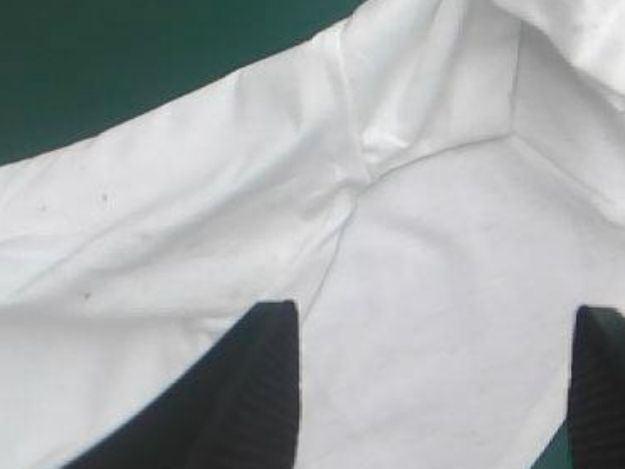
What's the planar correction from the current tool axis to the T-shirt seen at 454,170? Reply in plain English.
The alignment correction needed for the T-shirt seen at 454,170 in the tool frame is 1.0 centimetres to the right and 5.0 centimetres down.
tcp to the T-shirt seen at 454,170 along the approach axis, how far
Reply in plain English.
The T-shirt seen at 454,170: 19.5 centimetres.
